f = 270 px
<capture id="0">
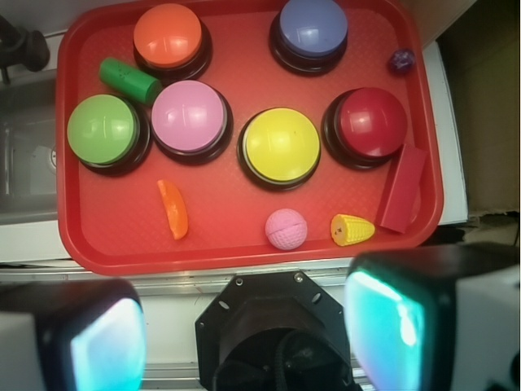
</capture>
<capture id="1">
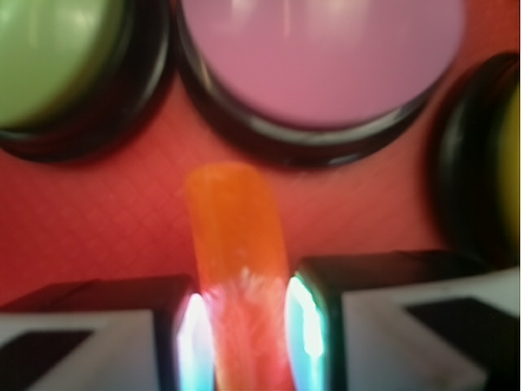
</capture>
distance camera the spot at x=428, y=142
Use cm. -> 10.4 cm
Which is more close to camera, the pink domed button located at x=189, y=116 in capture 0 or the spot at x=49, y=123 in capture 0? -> The pink domed button located at x=189, y=116 in capture 0
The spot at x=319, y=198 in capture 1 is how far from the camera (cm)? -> 10.7 cm
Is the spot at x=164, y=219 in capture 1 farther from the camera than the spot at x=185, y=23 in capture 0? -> No
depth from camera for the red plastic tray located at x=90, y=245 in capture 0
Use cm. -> 28.7 cm
